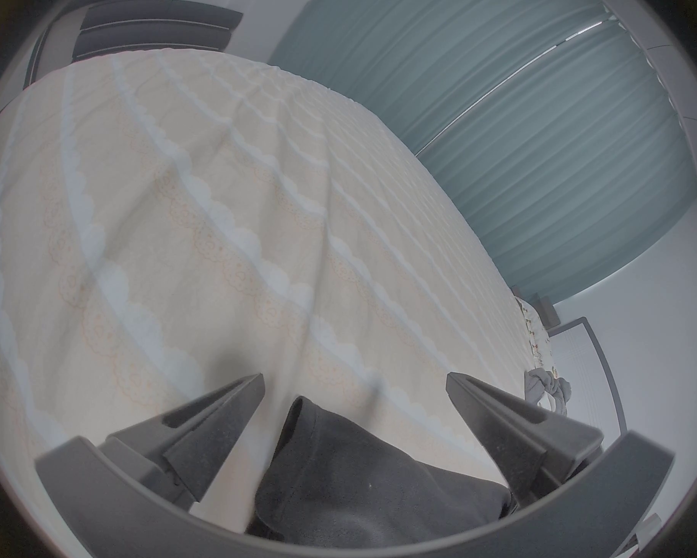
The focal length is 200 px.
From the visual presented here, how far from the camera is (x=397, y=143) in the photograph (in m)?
0.755

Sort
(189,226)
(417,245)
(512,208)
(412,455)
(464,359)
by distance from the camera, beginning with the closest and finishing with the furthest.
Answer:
(189,226)
(412,455)
(464,359)
(417,245)
(512,208)

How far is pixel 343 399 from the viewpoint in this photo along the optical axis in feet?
0.375

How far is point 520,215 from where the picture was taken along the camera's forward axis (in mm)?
1120

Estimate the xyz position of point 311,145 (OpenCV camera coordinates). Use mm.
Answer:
(-51, -182, 237)

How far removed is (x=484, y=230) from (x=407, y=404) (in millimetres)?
1583

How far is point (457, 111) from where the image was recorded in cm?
96.3

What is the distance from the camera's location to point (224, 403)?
58 mm

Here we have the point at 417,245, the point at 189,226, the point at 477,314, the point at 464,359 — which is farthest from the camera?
the point at 477,314

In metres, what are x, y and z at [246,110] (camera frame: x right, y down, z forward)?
(-0.131, -0.215, 0.190)

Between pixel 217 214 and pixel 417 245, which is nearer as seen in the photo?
pixel 217 214

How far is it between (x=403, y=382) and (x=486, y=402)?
9.9 centimetres

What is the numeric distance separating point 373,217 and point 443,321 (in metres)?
0.162

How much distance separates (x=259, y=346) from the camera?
0.098 metres

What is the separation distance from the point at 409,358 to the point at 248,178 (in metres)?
0.209

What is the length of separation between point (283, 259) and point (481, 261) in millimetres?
769

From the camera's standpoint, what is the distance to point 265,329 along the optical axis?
105mm

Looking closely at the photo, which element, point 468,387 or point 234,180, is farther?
point 234,180

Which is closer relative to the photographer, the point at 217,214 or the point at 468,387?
the point at 468,387

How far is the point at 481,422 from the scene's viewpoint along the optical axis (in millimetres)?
60

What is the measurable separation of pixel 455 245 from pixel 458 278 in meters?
0.153

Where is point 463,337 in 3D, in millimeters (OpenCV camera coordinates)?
(172, 88, 263)

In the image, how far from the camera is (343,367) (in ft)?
0.411
